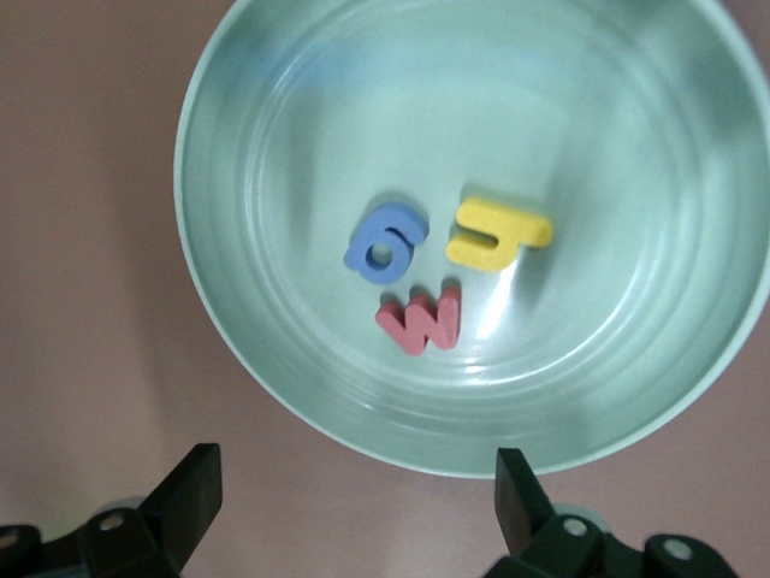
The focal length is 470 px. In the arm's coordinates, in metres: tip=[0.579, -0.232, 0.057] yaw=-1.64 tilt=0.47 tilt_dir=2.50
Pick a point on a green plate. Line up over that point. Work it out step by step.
Green plate: at (608, 117)
Spot straight below the gripper: (397, 376)
Offset right in the image ≈ 0.068 m
Offset up in the image ≈ 0.111 m
Image right, in the arm's axes = (cos(yaw), sin(yaw)) = (cos(-1.64), sin(-1.64)) = (-0.069, -0.998)
Image up, in the arm's axes = (-sin(yaw), cos(yaw)) = (0.998, -0.069)
Move = offset right × image right + offset up × image up = 0.068 × (-0.069, -0.998) + 0.111 × (0.998, -0.069) = (0.106, -0.076) m
Target = tip + move = (0.579, -0.232) + (0.106, -0.076) = (0.685, -0.308) m
Length of the move = √(0.106² + (-0.076)²) = 0.130 m
Lined up already (within 0.02 m)? 0.130 ≥ 0.02, so no
